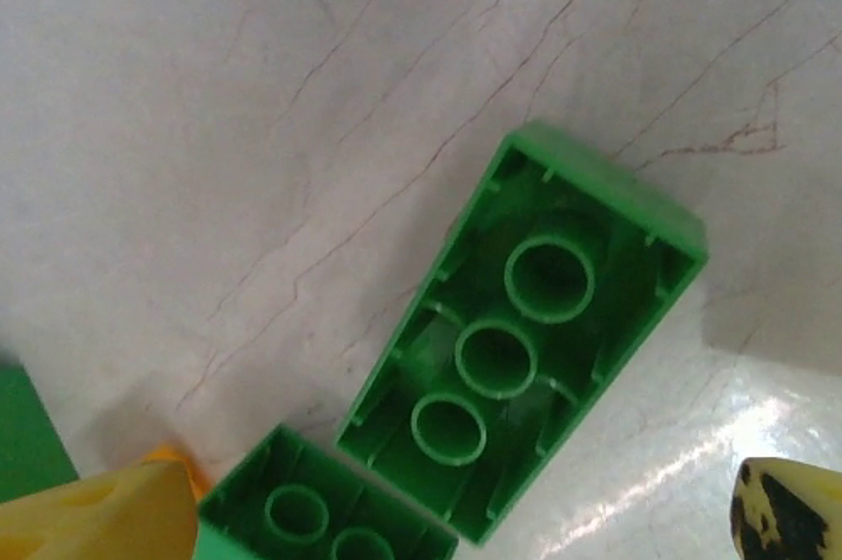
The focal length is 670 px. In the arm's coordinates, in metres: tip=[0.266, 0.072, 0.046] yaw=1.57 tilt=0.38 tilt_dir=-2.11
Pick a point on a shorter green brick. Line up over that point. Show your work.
Shorter green brick: at (324, 545)
Where the gripper would land: (494, 431)
Error right in the picture ≈ -0.038 m
Error up in the picture ≈ -0.037 m
Picture right, in the arm's axes = (cos(yaw), sin(yaw)) = (cos(1.57), sin(1.57)) = (0.001, 1.000)
Picture up, in the arm's axes = (-sin(yaw), cos(yaw)) = (-1.000, 0.001)
Move = error right × picture right + error up × picture up = -0.038 × (0.001, 1.000) + (-0.037) × (-1.000, 0.001) = (0.037, -0.038) m
New position = tip + move = (0.266, 0.072) + (0.037, -0.038) = (0.303, 0.034) m
Distance to move = √(0.037² + (-0.038)²) = 0.053 m
Already lined up (within 0.02 m)? 0.053 ≥ 0.02, so no
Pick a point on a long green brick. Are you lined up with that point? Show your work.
Long green brick: at (527, 328)
Where the gripper would land: (494, 431)
Error right in the picture ≈ 0.005 m
Error up in the picture ≈ 0.020 m
Picture right, in the arm's axes = (cos(yaw), sin(yaw)) = (cos(1.57), sin(1.57)) = (0.001, 1.000)
Picture up, in the arm's axes = (-sin(yaw), cos(yaw)) = (-1.000, 0.001)
Move = error right × picture right + error up × picture up = 0.005 × (0.001, 1.000) + 0.020 × (-1.000, 0.001) = (-0.020, 0.005) m
New position = tip + move = (0.266, 0.072) + (-0.020, 0.005) = (0.246, 0.077) m
Distance to move = √((-0.020)² + 0.005²) = 0.021 m
Lined up (within 0.02 m)? 0.021 ≥ 0.02, so no
